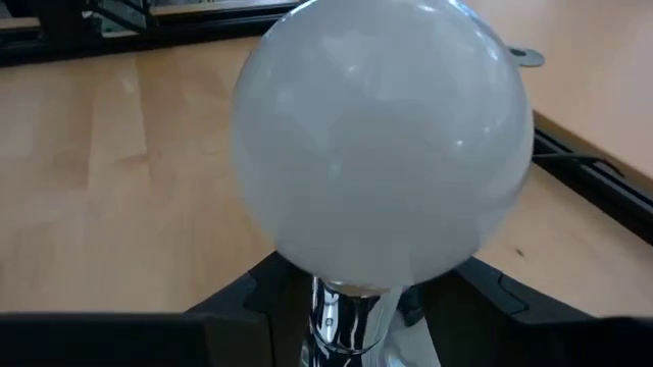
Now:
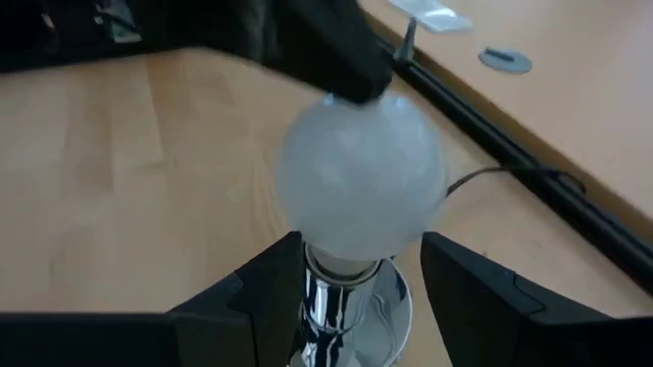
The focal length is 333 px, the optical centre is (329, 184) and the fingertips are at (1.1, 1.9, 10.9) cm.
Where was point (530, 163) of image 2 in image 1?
[562, 151]
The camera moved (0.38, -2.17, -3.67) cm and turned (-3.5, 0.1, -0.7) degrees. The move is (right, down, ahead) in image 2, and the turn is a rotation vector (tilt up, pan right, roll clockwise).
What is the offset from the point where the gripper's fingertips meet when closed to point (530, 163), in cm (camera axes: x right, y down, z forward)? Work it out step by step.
Same point in image 1: (562, 151)
Lens distortion: small
With the camera's turn undone = (562, 151) rotated by (3.5, -0.1, 0.7) degrees = (563, 133)
Parallax in x = 563 - 530 = 33 px
Pixels from centre = 563 - 329 = 234 px
Depth = (focal length * move right - pixels from centre * move ahead) / parallax = (333 * 0.38 - 234 * (-3.67)) / 33 = (126.54 - (-858.78)) / 33 = 985.32 / 33 = 29.9 cm
Right of the camera: about 18.2 cm
Down from the camera: about -1.9 cm
Offset = (right, down, depth) - fingertips = (18.2, -1.9, 29.9) - (1.1, 1.9, 10.9) = (17.1, -3.8, 19.0) cm
Between the fingers? no
